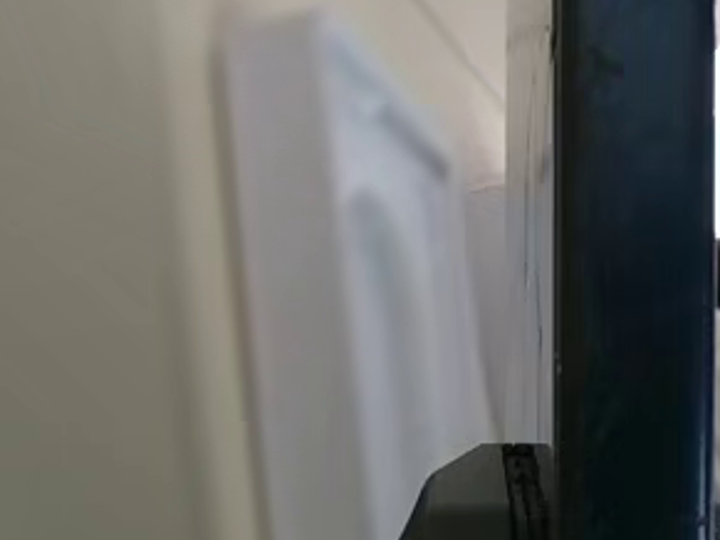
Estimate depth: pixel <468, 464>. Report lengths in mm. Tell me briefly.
About 86 mm.
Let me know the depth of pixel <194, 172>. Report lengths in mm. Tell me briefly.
Estimated at 190 mm.
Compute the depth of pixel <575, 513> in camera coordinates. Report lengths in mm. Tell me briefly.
The camera is 56 mm from pixel <575, 513>.
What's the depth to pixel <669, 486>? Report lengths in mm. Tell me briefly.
I'd estimate 55 mm.
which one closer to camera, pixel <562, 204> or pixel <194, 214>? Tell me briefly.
That would be pixel <562, 204>.
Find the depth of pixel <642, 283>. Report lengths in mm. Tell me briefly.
57 mm, roughly.
